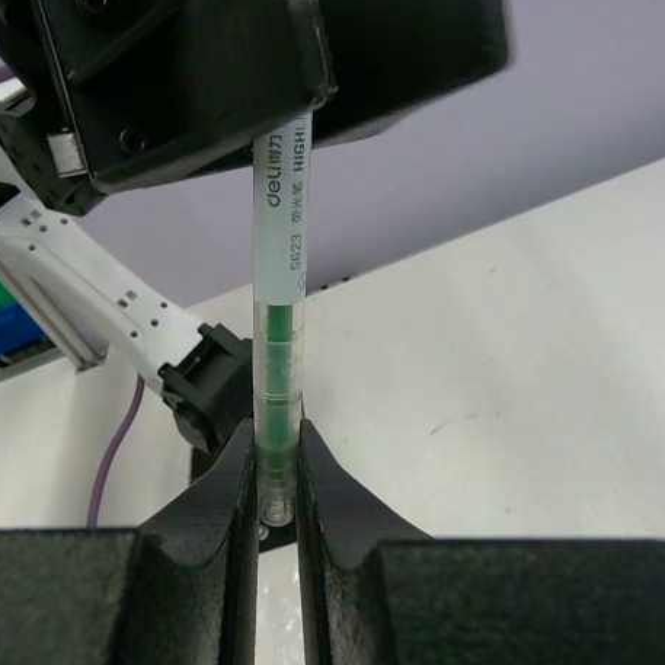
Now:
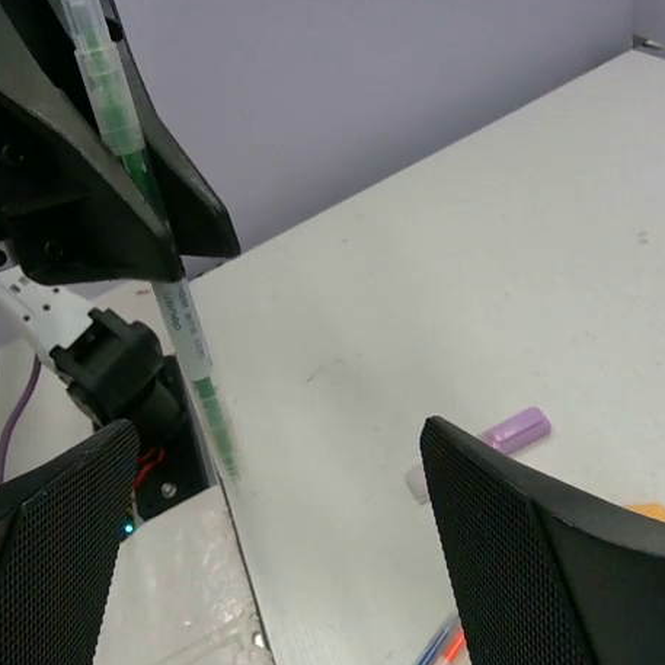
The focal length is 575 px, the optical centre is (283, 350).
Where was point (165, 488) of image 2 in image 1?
[259, 529]
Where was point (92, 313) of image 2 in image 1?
[201, 329]
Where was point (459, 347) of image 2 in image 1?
[627, 425]
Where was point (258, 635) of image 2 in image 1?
out of view
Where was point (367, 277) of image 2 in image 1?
[517, 318]
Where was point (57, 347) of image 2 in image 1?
[166, 364]
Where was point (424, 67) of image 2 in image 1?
[618, 74]
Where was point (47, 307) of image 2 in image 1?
[155, 323]
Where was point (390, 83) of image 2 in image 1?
[573, 91]
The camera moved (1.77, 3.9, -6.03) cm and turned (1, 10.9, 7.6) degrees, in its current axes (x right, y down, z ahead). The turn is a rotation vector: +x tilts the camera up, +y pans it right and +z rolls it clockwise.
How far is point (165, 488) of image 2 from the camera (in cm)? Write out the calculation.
Same point in image 1: (259, 529)
Lens distortion: small
With the camera's turn undone = (259, 529) rotated by (-1, -10.9, -7.6) degrees = (173, 553)
Disparity in y = 553 - 488 = 65 px
Pixels from centre = 553 - 350 = 203 px
Depth = (focal length * move down - pixels from centre * move ahead) / disparity = (575 * 3.9 - 203 * (-6.03)) / 65 = (2242.5 - (-1224.09)) / 65 = 3466.59 / 65 = 53.3 cm
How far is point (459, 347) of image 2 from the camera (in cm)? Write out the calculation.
Same point in image 1: (627, 425)
Lens distortion: small
With the camera's turn undone = (627, 425) rotated by (-1, -10.9, -7.6) degrees = (500, 393)
Disparity in y = 393 - 347 = 46 px
Pixels from centre = 393 - 350 = 43 px
Depth = (focal length * move down - pixels from centre * move ahead) / disparity = (575 * 3.9 - 43 * (-6.03)) / 46 = (2242.5 - (-259.29)) / 46 = 2501.79 / 46 = 54.4 cm
